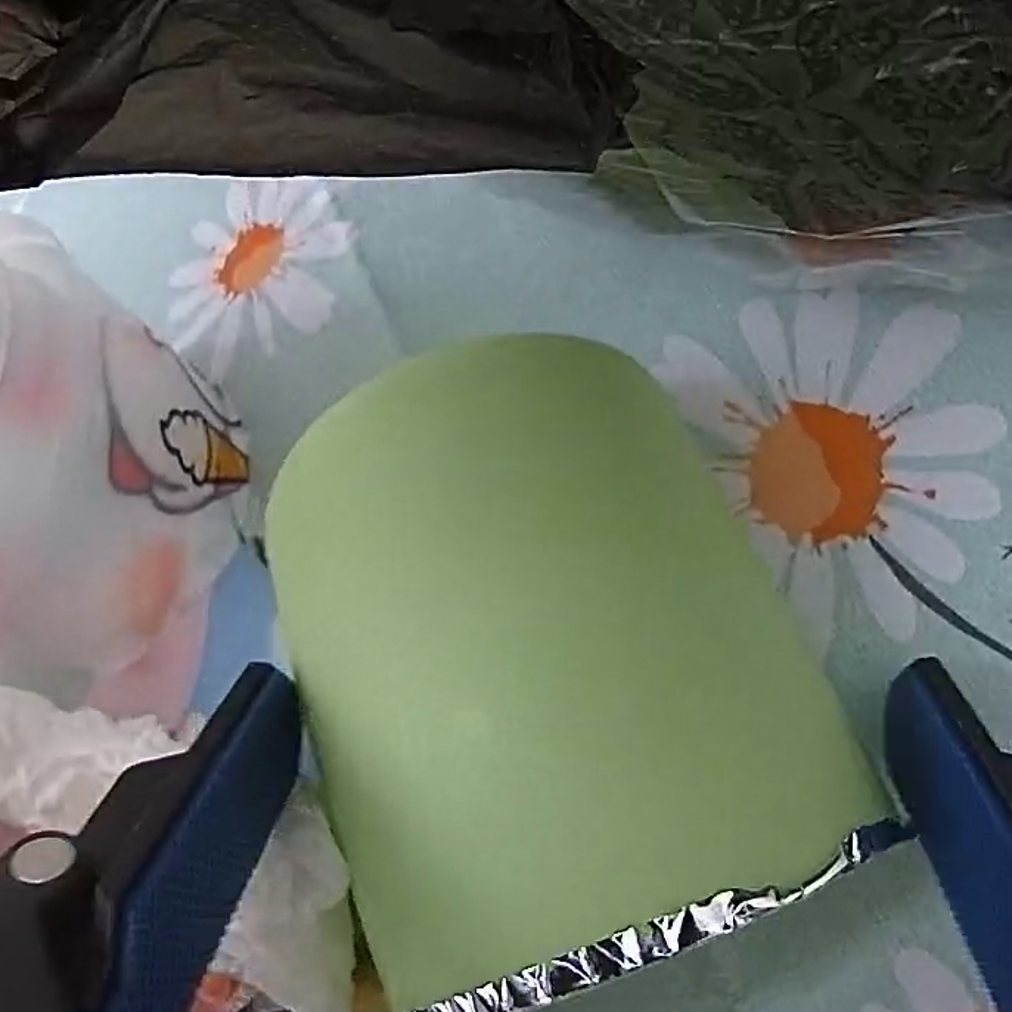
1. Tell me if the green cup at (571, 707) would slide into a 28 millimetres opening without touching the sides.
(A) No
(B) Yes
A
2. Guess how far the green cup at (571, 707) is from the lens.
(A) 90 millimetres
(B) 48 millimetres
A
